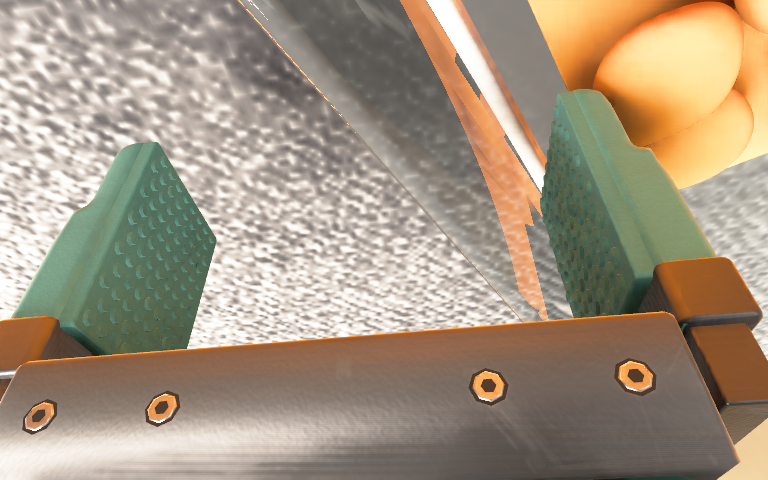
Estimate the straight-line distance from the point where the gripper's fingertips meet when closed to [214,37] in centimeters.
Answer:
6.7

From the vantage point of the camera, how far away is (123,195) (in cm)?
10.8

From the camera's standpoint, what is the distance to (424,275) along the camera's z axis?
24.4 centimetres

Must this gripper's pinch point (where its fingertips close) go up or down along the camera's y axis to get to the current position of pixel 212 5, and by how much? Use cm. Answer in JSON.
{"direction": "up", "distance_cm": 5.1}

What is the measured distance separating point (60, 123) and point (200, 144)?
0.048m

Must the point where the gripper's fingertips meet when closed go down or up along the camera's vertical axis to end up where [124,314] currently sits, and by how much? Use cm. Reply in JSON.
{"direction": "down", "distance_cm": 3.2}

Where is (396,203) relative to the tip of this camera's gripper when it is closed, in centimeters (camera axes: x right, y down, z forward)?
(1.1, 0.2, 7.5)

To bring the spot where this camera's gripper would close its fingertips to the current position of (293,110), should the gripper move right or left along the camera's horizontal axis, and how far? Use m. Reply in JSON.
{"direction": "left", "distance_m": 0.026}

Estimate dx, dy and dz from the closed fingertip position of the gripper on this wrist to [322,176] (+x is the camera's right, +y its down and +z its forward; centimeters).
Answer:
(-1.9, -0.8, 6.3)

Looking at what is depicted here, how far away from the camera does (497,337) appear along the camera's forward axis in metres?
0.066

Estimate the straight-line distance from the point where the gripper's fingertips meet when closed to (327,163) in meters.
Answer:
0.062

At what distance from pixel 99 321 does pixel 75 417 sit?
0.100 ft

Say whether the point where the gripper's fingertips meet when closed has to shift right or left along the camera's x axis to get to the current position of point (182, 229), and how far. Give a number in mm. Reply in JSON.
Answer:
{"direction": "left", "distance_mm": 47}

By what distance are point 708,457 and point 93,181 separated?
0.693ft

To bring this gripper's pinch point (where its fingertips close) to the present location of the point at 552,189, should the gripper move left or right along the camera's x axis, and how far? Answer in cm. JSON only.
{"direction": "right", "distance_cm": 4.8}

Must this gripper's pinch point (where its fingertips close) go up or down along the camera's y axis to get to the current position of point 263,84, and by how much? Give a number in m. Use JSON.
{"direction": "up", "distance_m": 0.034}

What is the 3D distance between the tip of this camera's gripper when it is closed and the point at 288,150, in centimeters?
6.3

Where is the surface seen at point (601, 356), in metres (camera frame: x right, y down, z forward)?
(0.028, 0.015, 0.062)

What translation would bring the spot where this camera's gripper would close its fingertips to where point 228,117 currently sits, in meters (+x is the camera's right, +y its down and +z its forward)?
(-0.049, -0.026, 0.042)

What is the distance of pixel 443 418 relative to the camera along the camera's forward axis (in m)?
0.060
